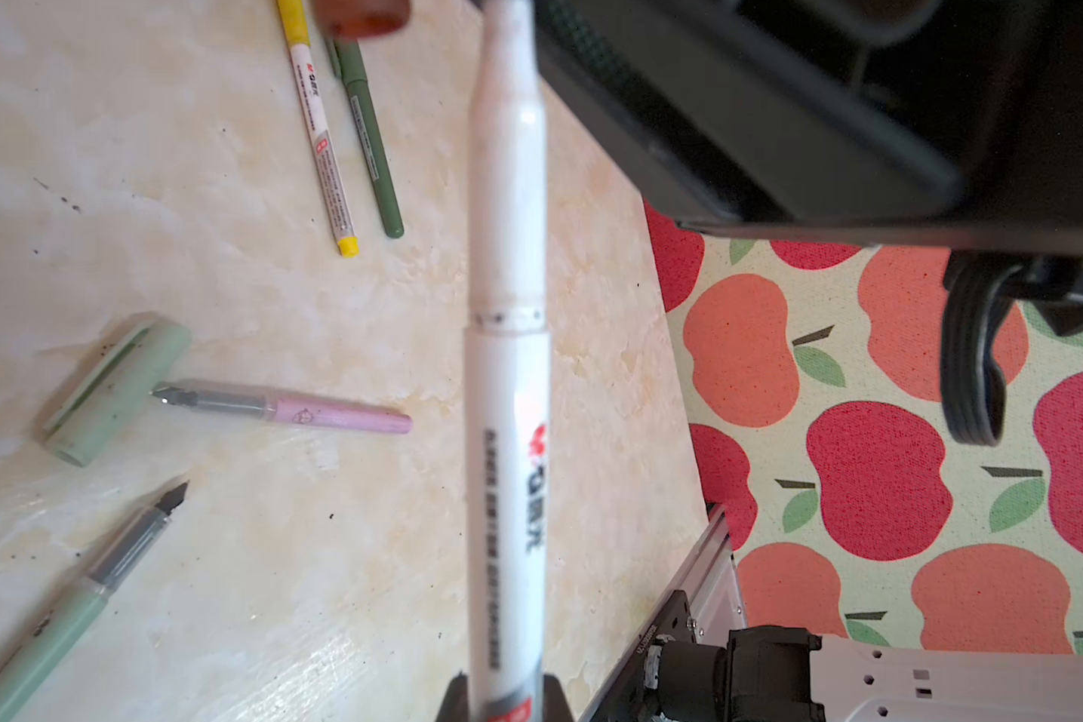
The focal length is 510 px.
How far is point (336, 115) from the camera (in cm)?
28.0
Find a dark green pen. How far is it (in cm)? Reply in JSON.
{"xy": [348, 66], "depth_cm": 27.9}
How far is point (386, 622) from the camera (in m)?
0.261
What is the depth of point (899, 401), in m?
0.578
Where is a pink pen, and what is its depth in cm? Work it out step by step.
Pixel: (278, 408)
Edge pixels: (153, 394), (411, 422)
Apparent size = √((411 − 153)² + (422 − 394)²) = 260 px
Real size ≈ 11.9 cm
Distance from the camera = focal length × real size ÷ apparent size = 510 × 11.9 ÷ 260 = 23.3 cm
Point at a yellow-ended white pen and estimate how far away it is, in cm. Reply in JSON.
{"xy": [323, 134], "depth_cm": 26.0}
